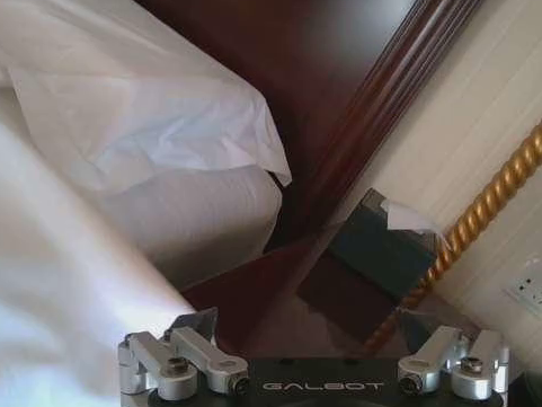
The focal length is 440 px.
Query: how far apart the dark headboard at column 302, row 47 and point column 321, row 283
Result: My estimate is 488 mm.
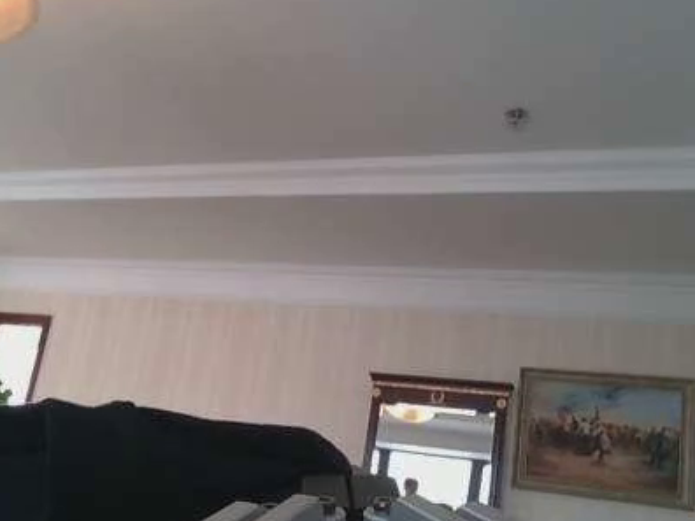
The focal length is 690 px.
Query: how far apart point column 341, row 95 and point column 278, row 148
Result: My estimate is 524 mm.
